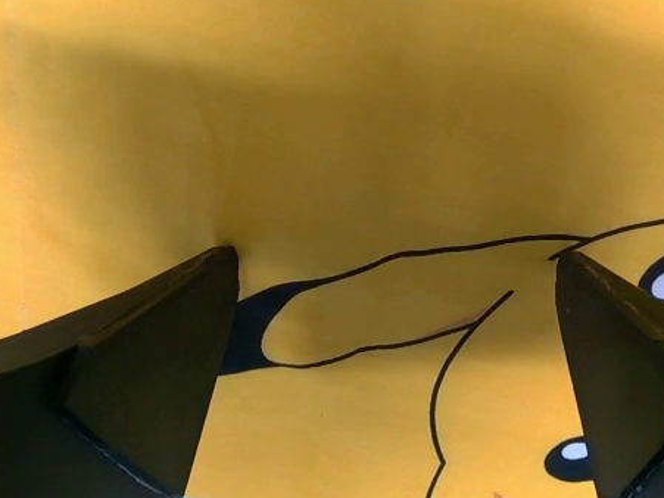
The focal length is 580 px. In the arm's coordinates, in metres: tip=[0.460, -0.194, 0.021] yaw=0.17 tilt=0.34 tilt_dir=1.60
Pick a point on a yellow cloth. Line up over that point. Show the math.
Yellow cloth: pixel (329, 56)
Spot straight below the gripper: (393, 259)
Error right in the image ~ -0.012 m
Error up in the image ~ 0.054 m
Image right, in the arm's axes = (cos(yaw), sin(yaw)) = (cos(0.17), sin(0.17)) = (0.986, 0.169)
Image up, in the arm's axes = (-sin(yaw), cos(yaw)) = (-0.169, 0.986)
Move = error right * image right + error up * image up = -0.012 * (0.986, 0.169) + 0.054 * (-0.169, 0.986) = (-0.021, 0.051) m
Target = tip + move = (0.460, -0.194) + (-0.021, 0.051) = (0.439, -0.143) m
Length of the move = sqrt((-0.021)**2 + 0.051**2) = 0.055 m
Lined up before the move (within 0.02 m)? 0.055 >= 0.02, so no
